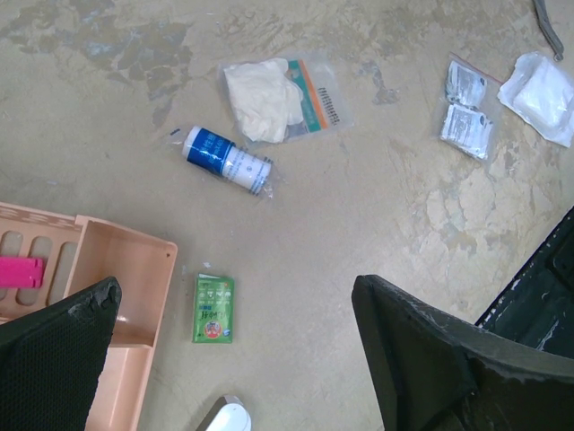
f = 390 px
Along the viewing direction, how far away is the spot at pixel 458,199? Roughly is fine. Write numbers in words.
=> Forty-four centimetres.
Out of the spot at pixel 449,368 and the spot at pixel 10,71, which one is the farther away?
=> The spot at pixel 10,71.
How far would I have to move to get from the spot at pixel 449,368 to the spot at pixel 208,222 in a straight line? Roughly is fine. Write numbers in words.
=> Thirty centimetres.
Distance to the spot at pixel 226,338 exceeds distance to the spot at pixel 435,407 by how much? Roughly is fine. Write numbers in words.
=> Twenty-four centimetres.
